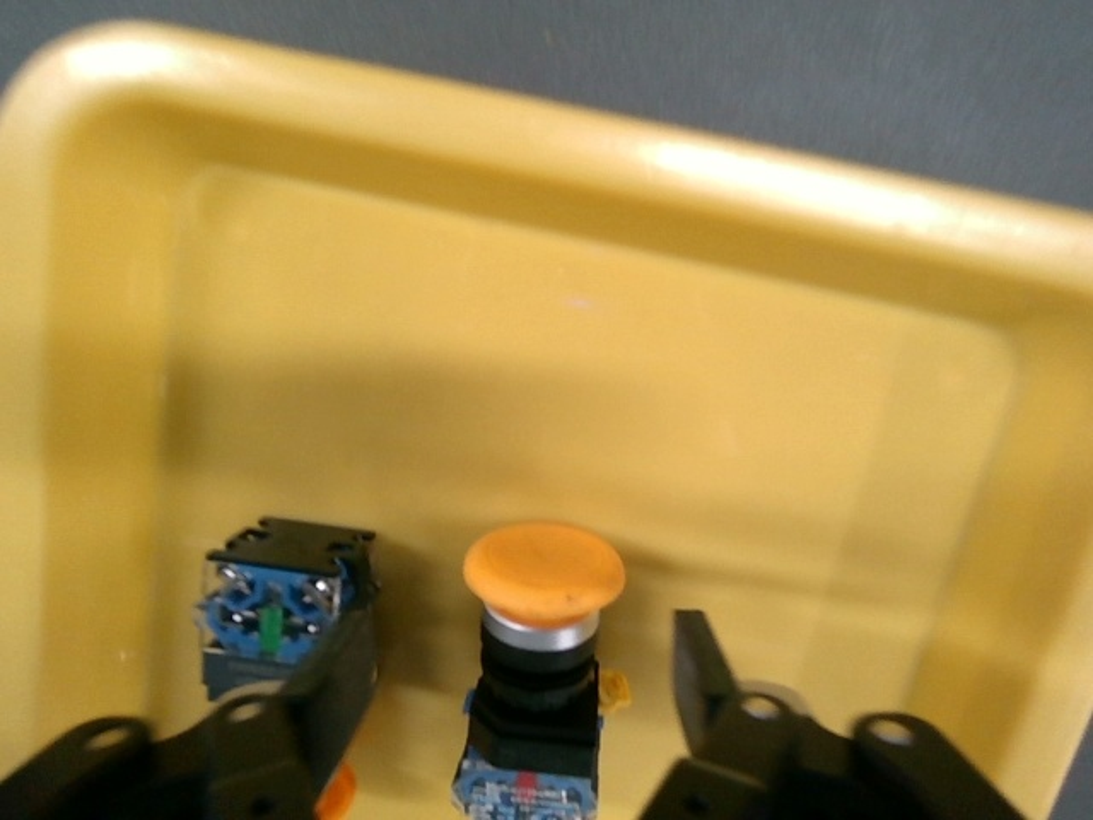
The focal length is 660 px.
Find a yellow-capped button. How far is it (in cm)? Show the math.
Position in the image: (543, 576)
Edges: (463, 575), (624, 575)
Size in the image = 624 − 463 = 161 px
Physical size ≈ 3.8 cm
Distance = focal length × physical size ÷ size in the image = 660 × 3.8 ÷ 161 = 15.6 cm
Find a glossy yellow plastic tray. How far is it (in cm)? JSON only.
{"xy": [427, 311], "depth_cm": 17.0}
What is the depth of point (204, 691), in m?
0.197
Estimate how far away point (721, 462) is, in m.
0.174
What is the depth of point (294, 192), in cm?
16.6
